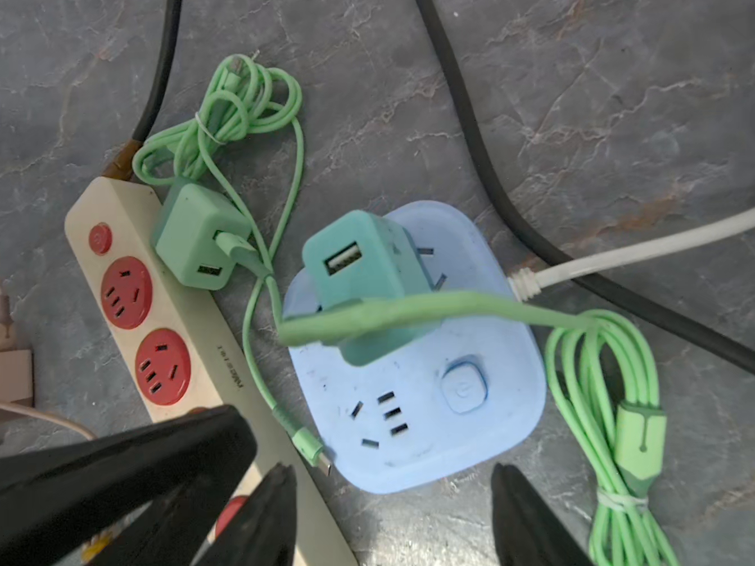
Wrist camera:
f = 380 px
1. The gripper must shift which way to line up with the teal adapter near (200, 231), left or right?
Left, no doubt.
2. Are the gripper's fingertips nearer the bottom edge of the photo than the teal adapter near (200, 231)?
Yes.
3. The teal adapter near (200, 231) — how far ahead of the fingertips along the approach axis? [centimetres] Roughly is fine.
Estimated 11 centimetres.
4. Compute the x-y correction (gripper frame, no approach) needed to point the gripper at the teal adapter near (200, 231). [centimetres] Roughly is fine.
The gripper should go 9 centimetres to the left and 2 centimetres up.
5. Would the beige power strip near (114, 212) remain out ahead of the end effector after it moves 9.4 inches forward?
no
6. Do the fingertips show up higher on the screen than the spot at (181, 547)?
Yes.
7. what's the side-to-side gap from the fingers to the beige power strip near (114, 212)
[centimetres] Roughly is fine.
It's 16 centimetres to the left.
